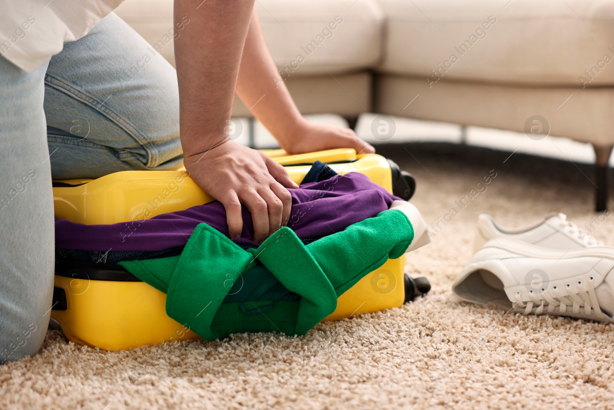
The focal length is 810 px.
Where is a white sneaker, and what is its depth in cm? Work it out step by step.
Location: (537, 233)
Edge pixels: (478, 230), (602, 243)
Apparent span = sqrt((602 - 478)^2 + (243 - 230)^2) = 125 px
Actual span: about 21.3 cm
Depth = focal length * actual span / apparent span = 810 * 21.3 / 125 = 138.0 cm
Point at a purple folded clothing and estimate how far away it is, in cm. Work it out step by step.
Location: (178, 226)
Edge pixels: (55, 243), (396, 196)
Apparent span = sqrt((396 - 55)^2 + (243 - 196)^2) = 344 px
Actual span: about 49.1 cm
Depth = focal length * actual span / apparent span = 810 * 49.1 / 344 = 115.6 cm
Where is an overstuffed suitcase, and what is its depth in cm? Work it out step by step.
Location: (161, 191)
Edge pixels: (57, 271), (413, 191)
Apparent span = sqrt((413 - 57)^2 + (271 - 191)^2) = 365 px
Actual span: about 50.6 cm
Depth = focal length * actual span / apparent span = 810 * 50.6 / 365 = 112.3 cm
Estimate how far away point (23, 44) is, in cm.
97.5
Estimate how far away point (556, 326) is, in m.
1.187
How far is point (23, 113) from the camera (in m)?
1.006
